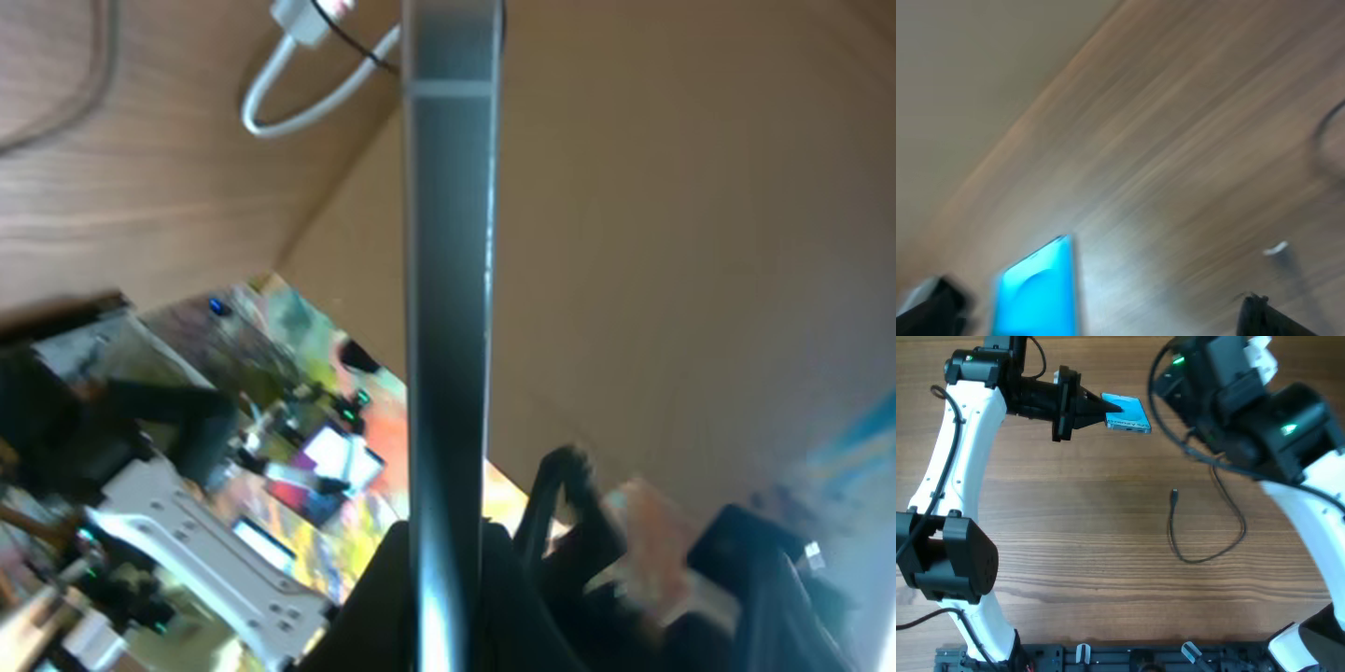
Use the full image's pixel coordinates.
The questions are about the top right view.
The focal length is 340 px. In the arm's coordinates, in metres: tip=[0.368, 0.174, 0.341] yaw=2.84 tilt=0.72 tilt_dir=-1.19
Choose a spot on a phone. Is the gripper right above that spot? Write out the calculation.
Phone: pixel (1039, 308)
Spot straight below the gripper: (1242, 246)
Error right in the picture ≈ -0.087 m
Error up in the picture ≈ -0.027 m
Picture right, in the arm's axes = (cos(yaw), sin(yaw)) = (cos(2.84), sin(2.84)) = (-0.955, 0.297)
Picture up, in the arm's axes = (-sin(yaw), cos(yaw)) = (-0.297, -0.955)
Move = error right × picture right + error up × picture up = -0.087 × (-0.955, 0.297) + (-0.027) × (-0.297, -0.955) = (0.091, 0.000) m
Target = tip + move = (0.368, 0.174) + (0.091, 0.000) = (0.459, 0.174) m
Distance to move = √(0.091² + 0.000²) = 0.091 m
Lined up (within 0.02 m)? 0.091 ≥ 0.02, so no
